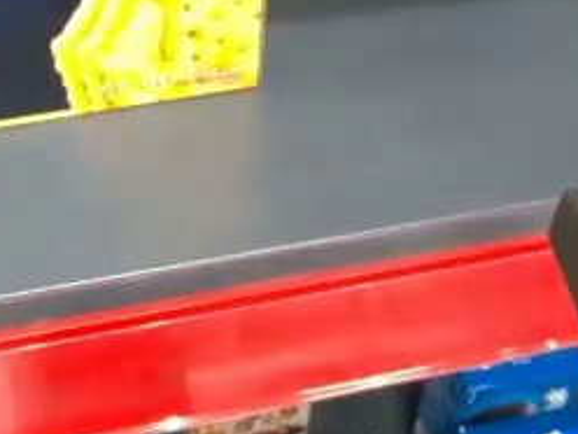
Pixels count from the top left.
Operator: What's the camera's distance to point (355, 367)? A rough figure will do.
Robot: It's roughly 9 inches from the lens.
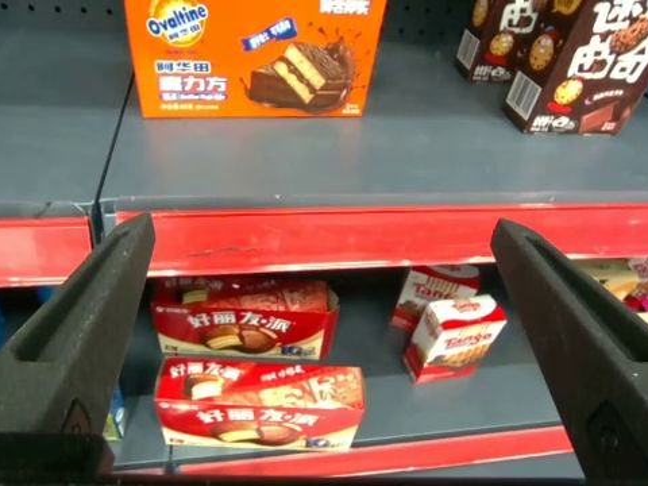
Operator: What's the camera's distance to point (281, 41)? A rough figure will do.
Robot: It's roughly 11 inches from the lens.
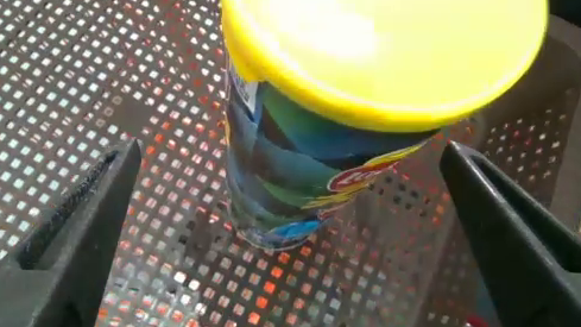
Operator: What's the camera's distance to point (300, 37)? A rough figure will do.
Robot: It's roughly 3 inches from the lens.
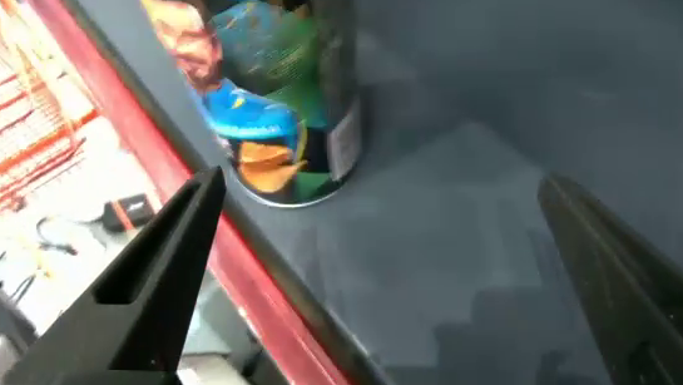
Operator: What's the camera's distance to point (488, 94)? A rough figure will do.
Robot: It's roughly 9 inches from the lens.
